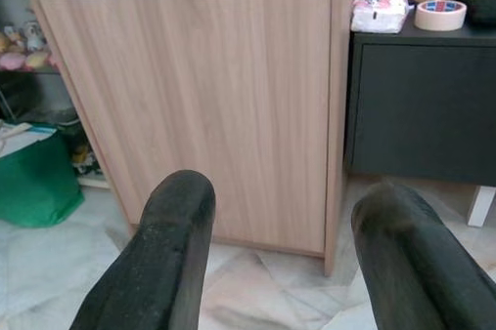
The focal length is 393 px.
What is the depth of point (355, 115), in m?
0.855
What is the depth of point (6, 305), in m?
0.995
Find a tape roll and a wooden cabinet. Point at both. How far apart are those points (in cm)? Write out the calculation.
Tape roll: pixel (439, 15), depth: about 73.1 cm
Wooden cabinet: pixel (205, 98), depth: about 74.3 cm
Gap in the image plane: about 46.9 cm
Depth gap = 74.3 - 73.1 = 1.2 cm
Straight-line distance = sqrt(gap in the image plane^2 + depth gap^2) = sqrt(46.9^2 + 1.2^2) = 46.9 cm
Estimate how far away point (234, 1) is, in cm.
61.0
